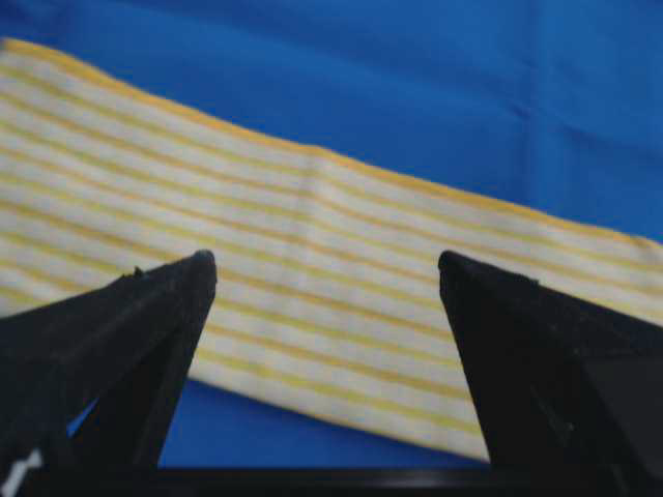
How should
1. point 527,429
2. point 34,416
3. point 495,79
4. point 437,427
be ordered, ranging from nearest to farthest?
point 34,416 < point 527,429 < point 437,427 < point 495,79

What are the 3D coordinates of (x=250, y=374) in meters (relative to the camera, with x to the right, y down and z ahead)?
(-0.030, 0.056, 0.286)

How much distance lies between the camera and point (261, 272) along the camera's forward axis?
0.308 m

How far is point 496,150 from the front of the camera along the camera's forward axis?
36.5 centimetres

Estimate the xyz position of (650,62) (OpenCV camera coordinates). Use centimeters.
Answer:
(21.3, -11.7, 42.2)

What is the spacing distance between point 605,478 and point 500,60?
1.155 feet

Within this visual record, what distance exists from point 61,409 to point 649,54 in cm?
44.2

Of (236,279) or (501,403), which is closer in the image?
(501,403)

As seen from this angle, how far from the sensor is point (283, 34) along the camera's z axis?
0.379 metres

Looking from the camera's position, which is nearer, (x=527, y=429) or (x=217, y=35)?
(x=527, y=429)

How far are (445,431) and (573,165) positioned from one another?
6.79 inches

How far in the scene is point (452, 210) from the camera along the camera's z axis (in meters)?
0.341

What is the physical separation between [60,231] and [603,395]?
265 mm

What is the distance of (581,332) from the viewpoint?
0.336 ft

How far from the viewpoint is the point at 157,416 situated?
131 millimetres

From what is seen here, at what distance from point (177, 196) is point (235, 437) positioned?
0.383 ft

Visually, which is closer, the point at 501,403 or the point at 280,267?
the point at 501,403

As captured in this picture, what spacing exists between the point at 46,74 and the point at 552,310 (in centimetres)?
30.2

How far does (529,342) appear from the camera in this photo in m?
0.106

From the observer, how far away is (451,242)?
0.333 m

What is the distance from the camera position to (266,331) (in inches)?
11.66

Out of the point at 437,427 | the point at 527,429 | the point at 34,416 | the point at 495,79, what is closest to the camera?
the point at 34,416

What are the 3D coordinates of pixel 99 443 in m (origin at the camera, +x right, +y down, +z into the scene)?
(-0.042, 0.038, 0.125)
